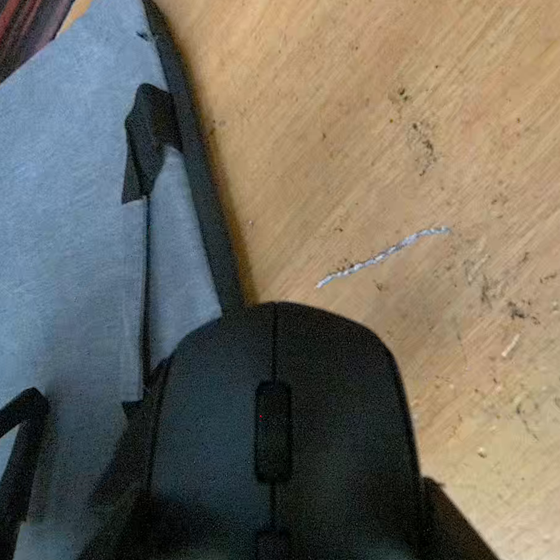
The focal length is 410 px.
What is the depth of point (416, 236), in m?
0.178
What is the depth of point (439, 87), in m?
0.182
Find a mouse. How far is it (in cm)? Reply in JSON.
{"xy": [286, 522], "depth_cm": 7.2}
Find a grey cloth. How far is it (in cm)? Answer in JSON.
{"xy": [39, 272], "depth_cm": 25.8}
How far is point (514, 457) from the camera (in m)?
0.151
